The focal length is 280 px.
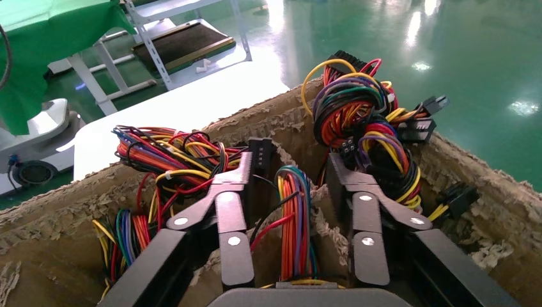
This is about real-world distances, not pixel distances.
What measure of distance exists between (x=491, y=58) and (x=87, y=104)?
3044 mm

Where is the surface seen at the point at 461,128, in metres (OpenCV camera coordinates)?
(0.982, -0.146, 1.445)

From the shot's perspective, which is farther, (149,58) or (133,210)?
(149,58)

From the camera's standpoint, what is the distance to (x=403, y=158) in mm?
155

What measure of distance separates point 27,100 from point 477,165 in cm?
158.0

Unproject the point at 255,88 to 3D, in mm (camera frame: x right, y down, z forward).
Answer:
(-48, -190, 779)

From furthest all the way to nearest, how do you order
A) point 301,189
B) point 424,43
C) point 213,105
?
point 424,43 → point 213,105 → point 301,189

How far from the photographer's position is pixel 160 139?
0.699ft

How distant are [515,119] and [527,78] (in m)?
0.396

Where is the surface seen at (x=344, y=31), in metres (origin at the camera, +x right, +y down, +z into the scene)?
(0.653, -1.157, 2.554)

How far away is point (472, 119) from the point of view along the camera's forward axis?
1469 mm

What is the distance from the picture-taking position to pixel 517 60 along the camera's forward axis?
173.0 centimetres

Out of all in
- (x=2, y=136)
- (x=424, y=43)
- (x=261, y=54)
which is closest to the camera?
(x=2, y=136)

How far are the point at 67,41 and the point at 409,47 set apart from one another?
2.146 meters

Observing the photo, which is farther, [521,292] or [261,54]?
[261,54]

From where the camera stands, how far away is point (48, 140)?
5.041 ft

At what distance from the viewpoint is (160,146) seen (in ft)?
0.651

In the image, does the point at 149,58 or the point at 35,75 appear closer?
the point at 35,75

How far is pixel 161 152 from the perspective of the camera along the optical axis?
0.194 metres

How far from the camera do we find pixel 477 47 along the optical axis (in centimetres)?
191.9

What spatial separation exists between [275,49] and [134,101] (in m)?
1.319

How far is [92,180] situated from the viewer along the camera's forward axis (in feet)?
0.692

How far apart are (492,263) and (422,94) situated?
5.930 ft
